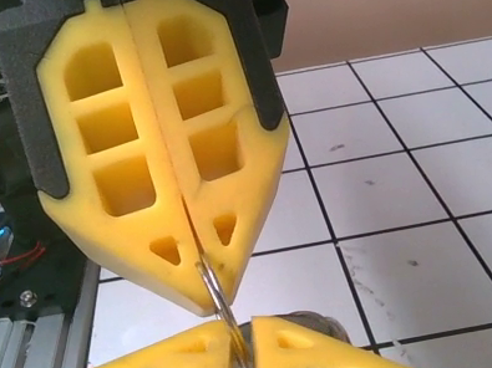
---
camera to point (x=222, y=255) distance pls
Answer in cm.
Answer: 9.5 centimetres
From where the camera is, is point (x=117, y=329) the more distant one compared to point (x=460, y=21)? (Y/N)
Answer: N
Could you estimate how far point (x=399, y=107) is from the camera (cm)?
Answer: 54.9 centimetres
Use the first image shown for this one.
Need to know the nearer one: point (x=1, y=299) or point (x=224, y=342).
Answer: Point (x=224, y=342)
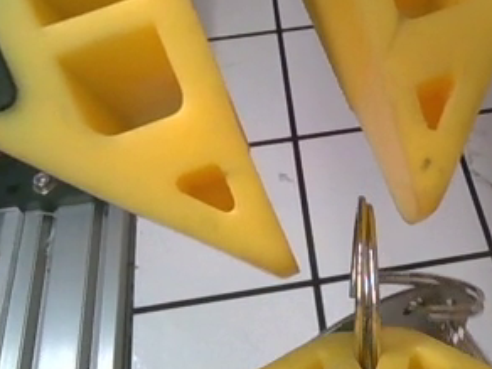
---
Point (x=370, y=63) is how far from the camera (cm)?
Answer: 7.8 centimetres
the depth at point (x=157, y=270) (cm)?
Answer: 38.5 centimetres
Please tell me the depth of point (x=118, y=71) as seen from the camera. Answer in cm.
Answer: 8.1 centimetres
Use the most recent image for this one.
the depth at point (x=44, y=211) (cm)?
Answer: 41.9 centimetres
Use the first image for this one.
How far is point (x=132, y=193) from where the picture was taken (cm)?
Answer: 10.1 centimetres
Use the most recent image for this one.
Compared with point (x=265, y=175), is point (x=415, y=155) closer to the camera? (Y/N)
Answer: Y
